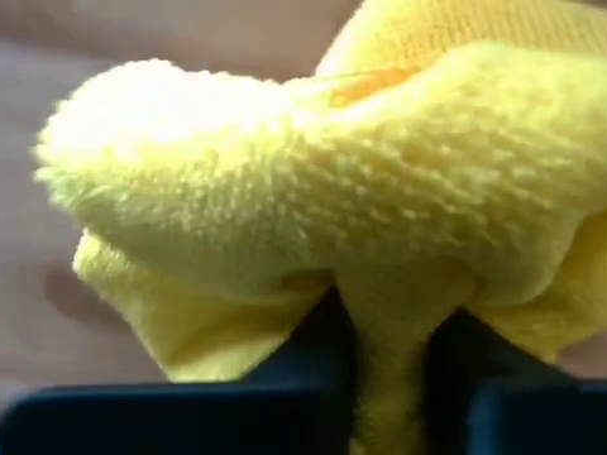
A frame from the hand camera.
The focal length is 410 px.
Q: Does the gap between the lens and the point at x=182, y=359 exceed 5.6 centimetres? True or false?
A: true
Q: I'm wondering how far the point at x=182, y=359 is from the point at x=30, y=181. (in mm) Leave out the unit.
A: 62
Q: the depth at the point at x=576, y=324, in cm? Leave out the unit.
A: 8.9
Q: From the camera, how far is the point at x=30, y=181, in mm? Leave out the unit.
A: 114
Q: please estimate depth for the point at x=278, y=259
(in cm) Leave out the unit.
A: 7.8
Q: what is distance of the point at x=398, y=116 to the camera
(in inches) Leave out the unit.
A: 2.8
